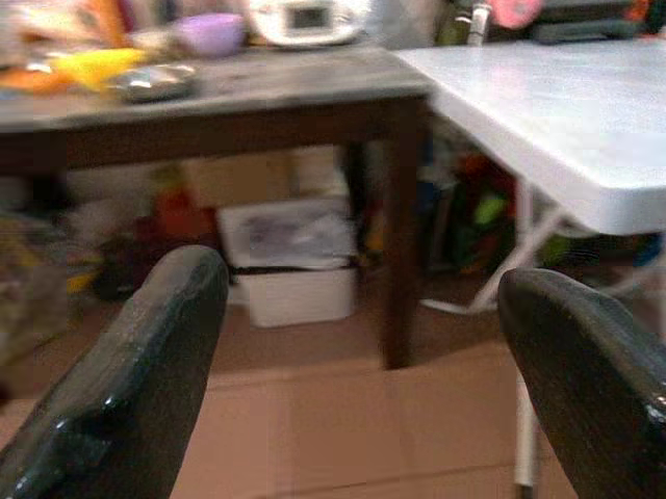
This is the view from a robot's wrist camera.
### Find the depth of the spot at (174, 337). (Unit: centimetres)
Roughly 6.9 cm.

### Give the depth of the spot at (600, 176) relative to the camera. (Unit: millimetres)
I'd say 344 mm.

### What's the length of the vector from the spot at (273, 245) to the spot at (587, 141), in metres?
It comes to 0.812 m.

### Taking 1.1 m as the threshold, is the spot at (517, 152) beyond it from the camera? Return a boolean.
false

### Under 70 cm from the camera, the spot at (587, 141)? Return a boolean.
true

